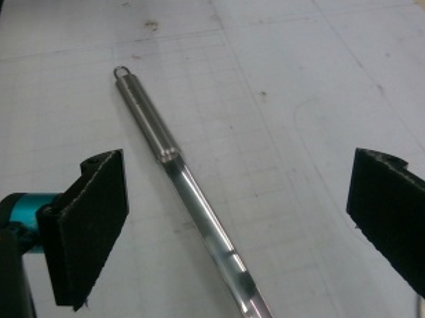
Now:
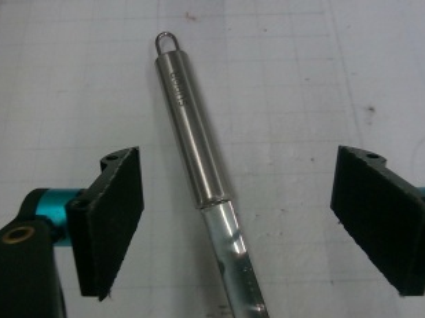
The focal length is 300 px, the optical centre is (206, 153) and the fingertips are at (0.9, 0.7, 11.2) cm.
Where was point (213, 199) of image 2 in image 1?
[165, 154]
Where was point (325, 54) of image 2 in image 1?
[229, 67]
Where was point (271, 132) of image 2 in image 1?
[201, 115]
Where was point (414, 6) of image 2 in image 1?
[280, 34]
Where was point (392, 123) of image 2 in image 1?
[278, 99]
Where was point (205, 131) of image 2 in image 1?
[156, 117]
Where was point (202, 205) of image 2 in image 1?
[159, 159]
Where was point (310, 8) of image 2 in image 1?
[215, 43]
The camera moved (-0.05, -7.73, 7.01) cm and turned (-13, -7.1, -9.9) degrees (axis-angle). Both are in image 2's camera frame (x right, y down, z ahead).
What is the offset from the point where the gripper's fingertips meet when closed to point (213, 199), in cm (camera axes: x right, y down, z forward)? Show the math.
Match in image 1: (165, 154)
Lens distortion: small
Without the rotation = (165, 154) rotated by (13, 7.1, 9.9) degrees = (208, 81)
Parallax in y = 81 − 199 = -118 px
Pixels from centre = 81 − 153 = -72 px
Depth = (focal length × move down − pixels from centre × move ahead) / parallax = (300 × (-7.73) − (-72) × 7.01) / (-118) = (-2319 − (-504.72)) / (-118) = -1814.28 / (-118) = 15.4 cm
Right of the camera = (x − centre x) × depth / focal length = (213 − 206) × 15.4 / 300 = 0.4 cm
Down from the camera = (y − centre y) × depth / focal length = (199 − 153) × 15.4 / 300 = 2.4 cm
Offset = (right, down, depth) − fingertips = (0.4, 2.4, 15.4) − (0.9, 0.7, 11.2) = (-0.5, 1.7, 4.2) cm
Would closing now pinch that exact spot? no
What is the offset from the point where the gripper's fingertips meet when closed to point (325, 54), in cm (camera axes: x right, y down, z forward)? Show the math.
Match in image 1: (229, 67)
Lens distortion: small
Without the rotation = (229, 67) rotated by (13, 7.1, 9.9) degrees = (294, -6)
Parallax in y = -6 − 54 = -60 px
Pixels from centre = -6 − 153 = -159 px
Depth = (focal length × move down − pixels from centre × move ahead) / parallax = (300 × (-7.73) − (-159) × 7.01) / (-60) = (-2319 − (-1114.59)) / (-60) = -1204.41 / (-60) = 20.1 cm
Right of the camera = (x − centre x) × depth / focal length = (325 − 206) × 20.1 / 300 = 8.0 cm
Down from the camera = (y − centre y) × depth / focal length = (54 − 153) × 20.1 / 300 = -6.6 cm
Offset = (right, down, depth) − fingertips = (8.0, -6.6, 20.1) − (0.9, 0.7, 11.2) = (7.1, -7.3, 8.9) cm
Would closing now pinch that exact spot? no
